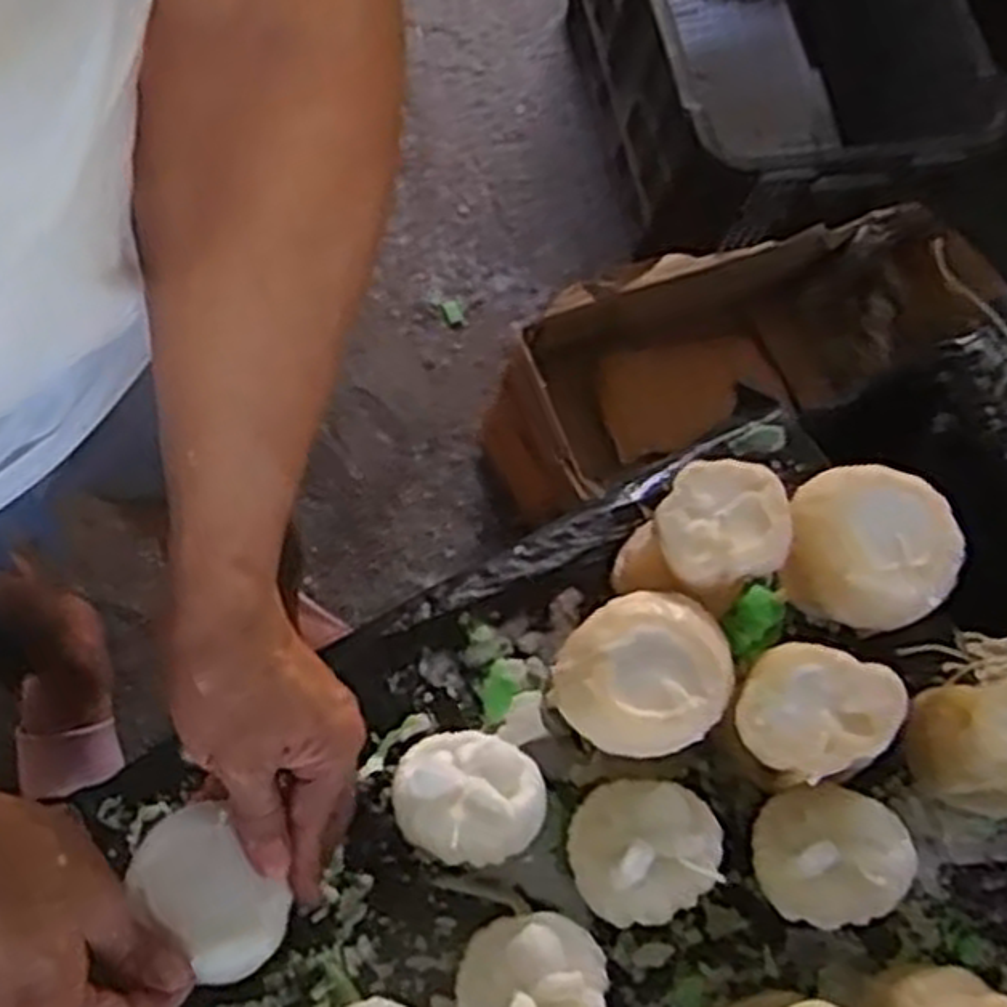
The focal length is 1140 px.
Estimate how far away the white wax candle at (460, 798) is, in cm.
55.9
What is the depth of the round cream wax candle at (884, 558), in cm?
59.2
